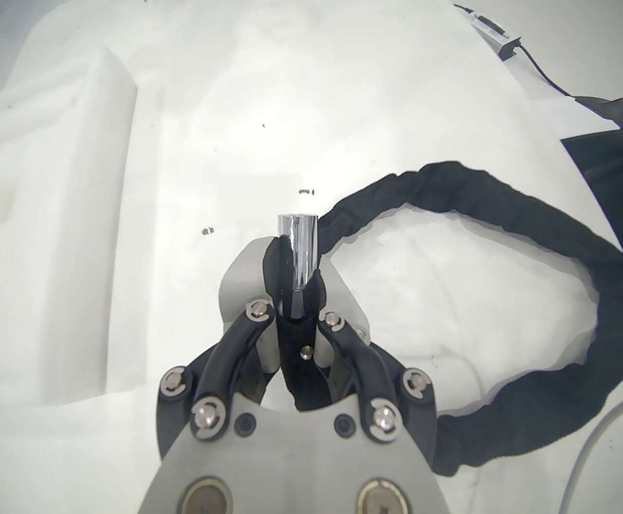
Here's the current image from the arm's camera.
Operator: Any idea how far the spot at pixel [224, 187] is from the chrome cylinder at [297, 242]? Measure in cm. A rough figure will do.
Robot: 11 centimeters
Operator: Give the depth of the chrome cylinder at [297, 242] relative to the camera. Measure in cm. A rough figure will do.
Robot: 11 centimeters
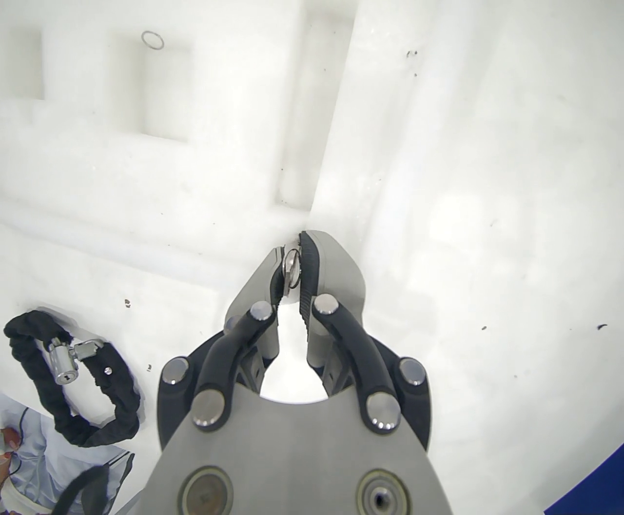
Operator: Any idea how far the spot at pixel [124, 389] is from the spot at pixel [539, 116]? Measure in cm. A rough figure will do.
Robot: 42 centimeters
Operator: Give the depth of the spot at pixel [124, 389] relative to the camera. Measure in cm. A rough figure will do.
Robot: 24 centimeters
